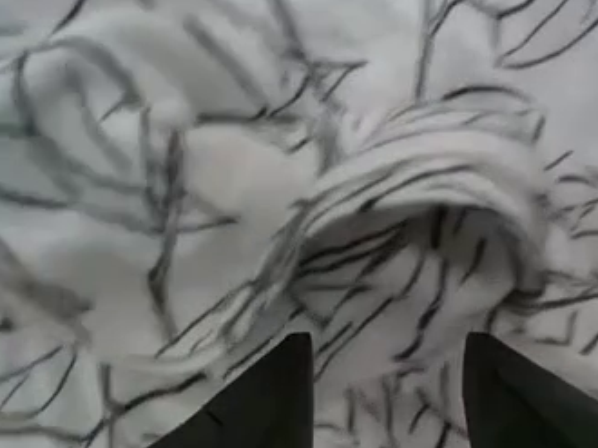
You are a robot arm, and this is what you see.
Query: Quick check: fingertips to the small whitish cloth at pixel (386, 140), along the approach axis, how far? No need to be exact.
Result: 5 centimetres
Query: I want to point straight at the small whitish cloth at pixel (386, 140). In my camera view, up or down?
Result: Up
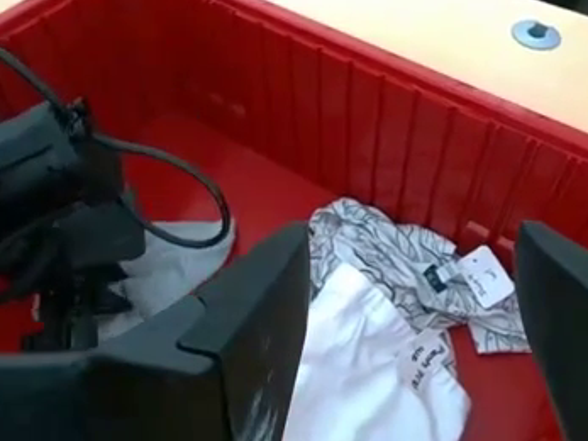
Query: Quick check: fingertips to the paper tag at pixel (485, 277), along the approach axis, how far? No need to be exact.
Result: 34 centimetres
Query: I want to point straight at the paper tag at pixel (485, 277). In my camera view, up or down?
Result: Down
